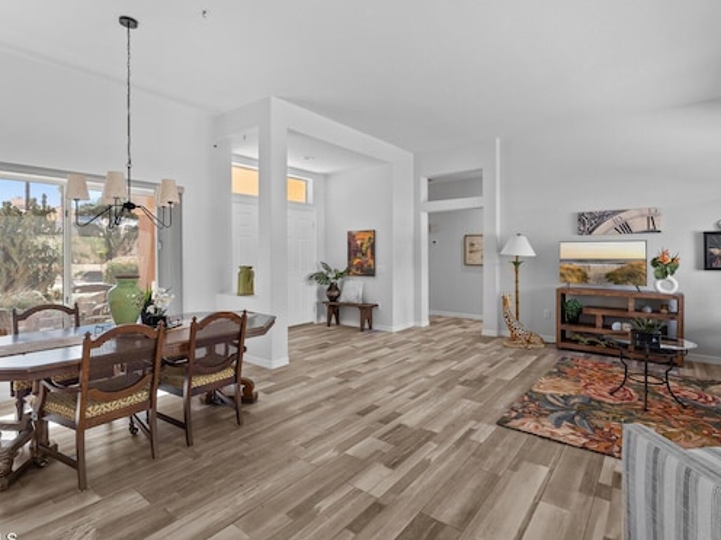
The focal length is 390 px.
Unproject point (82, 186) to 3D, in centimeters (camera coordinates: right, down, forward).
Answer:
(-197, -60, 287)

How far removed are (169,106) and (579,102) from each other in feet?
16.1

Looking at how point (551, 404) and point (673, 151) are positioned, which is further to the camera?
point (673, 151)

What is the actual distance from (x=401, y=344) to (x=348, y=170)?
3421 millimetres

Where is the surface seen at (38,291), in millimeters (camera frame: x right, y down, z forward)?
(-3098, 194, 3964)

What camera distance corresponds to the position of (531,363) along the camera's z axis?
456cm

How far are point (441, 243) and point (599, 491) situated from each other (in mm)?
6582

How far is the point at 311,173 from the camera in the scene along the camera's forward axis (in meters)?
7.35

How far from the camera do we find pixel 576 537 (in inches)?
70.1

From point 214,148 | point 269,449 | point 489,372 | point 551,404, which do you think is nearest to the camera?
point 269,449

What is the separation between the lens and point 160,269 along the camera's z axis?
480 cm

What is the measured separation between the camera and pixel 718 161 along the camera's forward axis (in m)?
4.36

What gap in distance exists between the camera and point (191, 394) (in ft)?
9.13

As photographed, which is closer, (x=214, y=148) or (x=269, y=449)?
(x=269, y=449)

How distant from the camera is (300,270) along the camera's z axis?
722 cm

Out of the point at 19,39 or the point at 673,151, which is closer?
the point at 19,39

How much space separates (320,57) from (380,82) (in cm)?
76

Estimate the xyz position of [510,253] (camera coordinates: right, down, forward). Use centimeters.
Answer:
(212, -24, 540)

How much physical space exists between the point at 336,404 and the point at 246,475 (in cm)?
114

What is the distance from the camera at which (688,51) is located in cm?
334

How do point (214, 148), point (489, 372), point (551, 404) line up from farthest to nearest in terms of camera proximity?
point (214, 148), point (489, 372), point (551, 404)

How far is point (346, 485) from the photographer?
7.37ft

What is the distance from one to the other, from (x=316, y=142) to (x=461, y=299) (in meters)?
4.51
